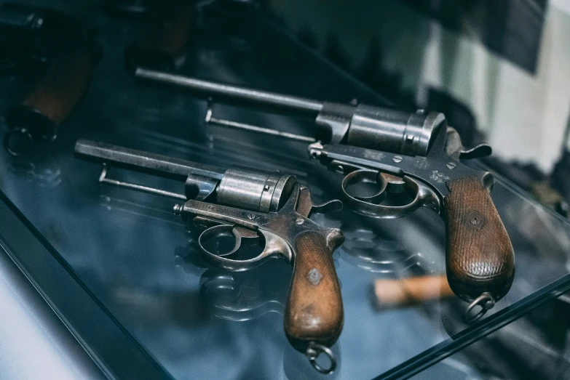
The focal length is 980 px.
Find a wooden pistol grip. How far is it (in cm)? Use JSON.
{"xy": [476, 242], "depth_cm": 69.5}
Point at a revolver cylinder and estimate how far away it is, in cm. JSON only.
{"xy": [393, 130], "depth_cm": 79.3}
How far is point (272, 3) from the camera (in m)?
1.050
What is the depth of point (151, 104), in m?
0.935
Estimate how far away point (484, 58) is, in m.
0.860
